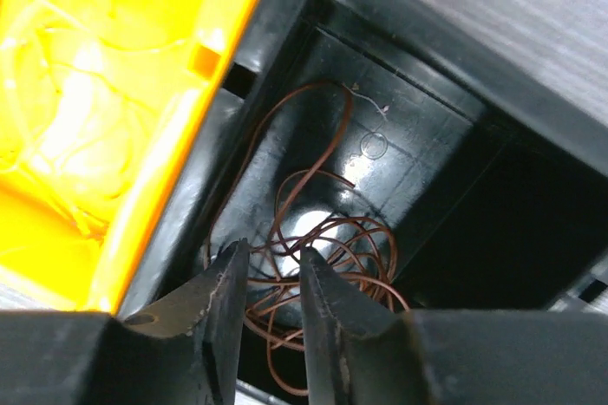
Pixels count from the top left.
You're trying to reach the yellow bin located at (64, 87). Move left or right?
left

Can you tell how far the yellow bin located at (64, 87) is from the camera? (Unit: cm) Round it.
17 centimetres

